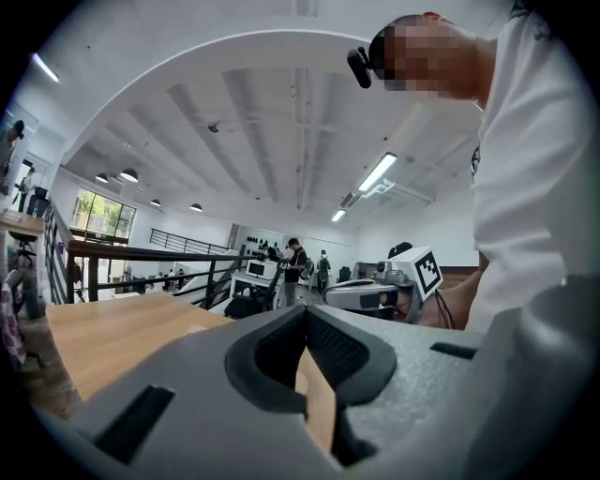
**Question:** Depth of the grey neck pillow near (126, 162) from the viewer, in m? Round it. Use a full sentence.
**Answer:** The camera can't see the grey neck pillow from here.

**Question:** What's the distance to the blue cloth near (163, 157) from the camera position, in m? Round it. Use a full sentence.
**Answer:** I can't answer that: there isn't a blue cloth in the photo.

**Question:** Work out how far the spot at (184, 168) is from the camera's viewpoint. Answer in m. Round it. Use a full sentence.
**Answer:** The camera sees the spot at (184, 168) at a depth of 4.2 m.

